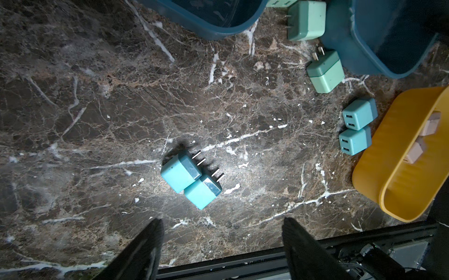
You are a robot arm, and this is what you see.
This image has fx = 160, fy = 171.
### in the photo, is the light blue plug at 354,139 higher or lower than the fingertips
higher

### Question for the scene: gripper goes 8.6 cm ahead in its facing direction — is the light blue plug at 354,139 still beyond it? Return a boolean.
true

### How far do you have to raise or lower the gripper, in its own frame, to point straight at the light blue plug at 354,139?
down by 4.6 cm

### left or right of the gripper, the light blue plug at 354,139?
right

